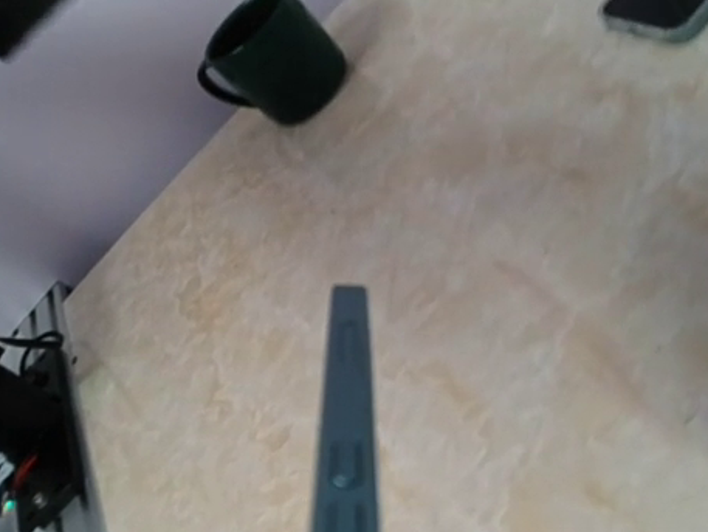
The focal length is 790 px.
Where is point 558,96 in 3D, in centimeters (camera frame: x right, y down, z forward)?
(12.2, -10.1, 46.0)

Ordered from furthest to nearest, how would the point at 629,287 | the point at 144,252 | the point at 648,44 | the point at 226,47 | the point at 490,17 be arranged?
the point at 144,252 > the point at 226,47 > the point at 490,17 > the point at 648,44 > the point at 629,287

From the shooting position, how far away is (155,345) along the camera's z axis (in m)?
0.590

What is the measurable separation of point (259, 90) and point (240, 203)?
92 millimetres

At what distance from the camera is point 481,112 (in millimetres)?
498

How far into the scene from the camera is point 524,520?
1.034ft

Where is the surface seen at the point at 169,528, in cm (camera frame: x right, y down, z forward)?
(-11.1, 15.7, 45.3)

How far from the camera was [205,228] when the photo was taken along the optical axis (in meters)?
0.650

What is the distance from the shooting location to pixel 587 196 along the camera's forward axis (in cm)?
39.9

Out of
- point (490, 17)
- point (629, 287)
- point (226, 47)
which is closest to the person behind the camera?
point (629, 287)

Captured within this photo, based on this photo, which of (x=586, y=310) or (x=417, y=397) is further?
(x=417, y=397)

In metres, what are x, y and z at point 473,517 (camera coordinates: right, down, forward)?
(0.052, 0.108, 0.331)

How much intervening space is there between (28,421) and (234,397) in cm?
20.8

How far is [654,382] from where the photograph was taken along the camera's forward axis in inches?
12.37

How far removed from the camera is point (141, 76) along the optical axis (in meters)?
0.739

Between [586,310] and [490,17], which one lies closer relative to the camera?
[586,310]

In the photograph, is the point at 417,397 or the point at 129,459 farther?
the point at 129,459

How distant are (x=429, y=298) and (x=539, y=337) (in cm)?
7.9

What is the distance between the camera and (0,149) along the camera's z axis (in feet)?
2.339

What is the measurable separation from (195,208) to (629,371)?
451 millimetres

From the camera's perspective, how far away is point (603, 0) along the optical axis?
1.594ft

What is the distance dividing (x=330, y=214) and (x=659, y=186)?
0.235 metres

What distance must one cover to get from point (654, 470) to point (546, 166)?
7.59 inches
